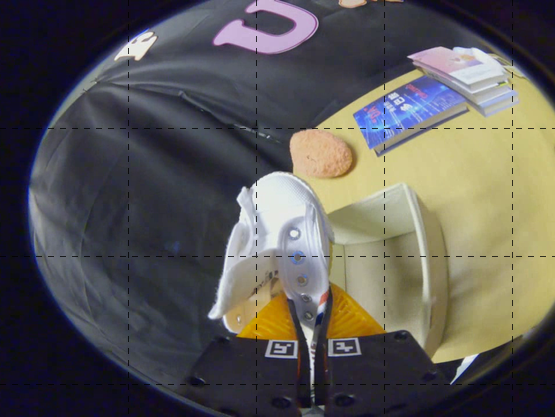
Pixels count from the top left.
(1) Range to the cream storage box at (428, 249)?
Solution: Relative to the camera, the cream storage box at (428, 249) sits at a depth of 11.7cm.
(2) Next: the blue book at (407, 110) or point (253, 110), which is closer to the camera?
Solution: For the blue book at (407, 110) versus point (253, 110), closer to the camera is the blue book at (407, 110).
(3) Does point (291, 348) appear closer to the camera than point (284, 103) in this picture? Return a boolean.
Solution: True
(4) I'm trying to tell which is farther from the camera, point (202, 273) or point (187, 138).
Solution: Comparing point (187, 138) and point (202, 273), the more distant object is point (187, 138).
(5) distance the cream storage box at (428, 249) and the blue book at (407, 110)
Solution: Measured in 3D, the distance from the cream storage box at (428, 249) to the blue book at (407, 110) is 37.3cm.
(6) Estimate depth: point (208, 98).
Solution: The camera is separated from point (208, 98) by 63.2cm.
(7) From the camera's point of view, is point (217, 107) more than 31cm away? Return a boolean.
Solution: True
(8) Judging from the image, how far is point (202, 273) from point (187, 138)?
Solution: From point (202, 273) to point (187, 138) it is 55.6cm.
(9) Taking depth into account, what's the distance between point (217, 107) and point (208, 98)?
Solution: Point (217, 107) and point (208, 98) sit about 7.0cm from each other.
